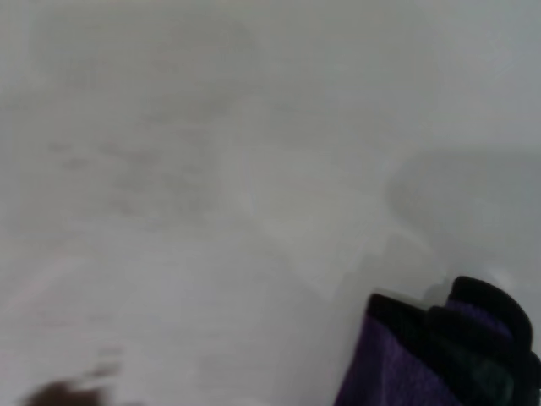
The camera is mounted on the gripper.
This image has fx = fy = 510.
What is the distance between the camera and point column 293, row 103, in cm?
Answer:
approx. 23.2 centimetres
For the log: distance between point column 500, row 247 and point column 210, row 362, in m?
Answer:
approx. 0.138 metres
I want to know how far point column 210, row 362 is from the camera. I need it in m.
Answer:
approx. 0.216 metres
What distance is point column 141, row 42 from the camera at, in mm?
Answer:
approx. 229 millimetres
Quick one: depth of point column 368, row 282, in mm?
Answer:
approx. 225 millimetres
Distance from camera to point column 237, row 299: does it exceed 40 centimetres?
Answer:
no
